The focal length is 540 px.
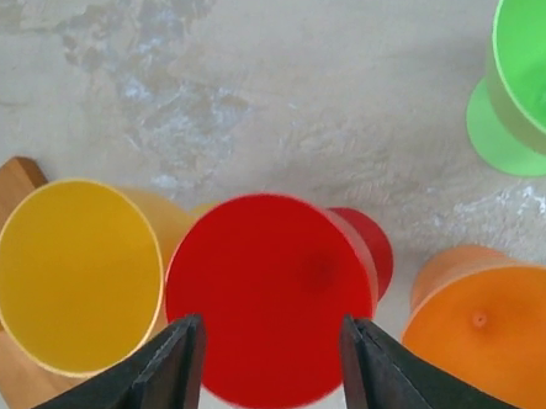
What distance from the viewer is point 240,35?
1.246 feet

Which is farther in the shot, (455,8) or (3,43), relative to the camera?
(3,43)

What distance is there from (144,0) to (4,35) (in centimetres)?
12.5

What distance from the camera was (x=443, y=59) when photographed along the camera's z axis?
1.129ft

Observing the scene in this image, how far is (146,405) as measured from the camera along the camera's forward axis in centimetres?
8.7

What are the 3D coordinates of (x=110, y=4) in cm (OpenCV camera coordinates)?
(-12.2, -15.0, 40.7)

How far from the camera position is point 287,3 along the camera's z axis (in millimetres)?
371

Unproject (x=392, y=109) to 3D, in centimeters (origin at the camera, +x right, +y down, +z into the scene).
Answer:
(7.9, -6.2, 35.2)

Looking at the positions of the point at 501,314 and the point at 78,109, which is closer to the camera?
the point at 501,314

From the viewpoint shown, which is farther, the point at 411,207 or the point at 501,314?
the point at 411,207

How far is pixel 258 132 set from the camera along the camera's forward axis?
0.375 metres

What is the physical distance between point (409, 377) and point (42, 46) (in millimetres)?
417

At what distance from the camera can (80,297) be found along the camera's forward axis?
0.875 ft

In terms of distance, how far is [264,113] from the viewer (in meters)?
0.375

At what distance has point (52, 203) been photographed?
0.783ft

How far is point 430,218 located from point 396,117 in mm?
70

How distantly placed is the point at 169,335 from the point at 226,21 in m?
0.306

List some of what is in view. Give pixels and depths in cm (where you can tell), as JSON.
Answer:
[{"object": "upright red wine glass", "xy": [270, 288]}, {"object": "worktop", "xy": [302, 65], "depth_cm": 36.8}]
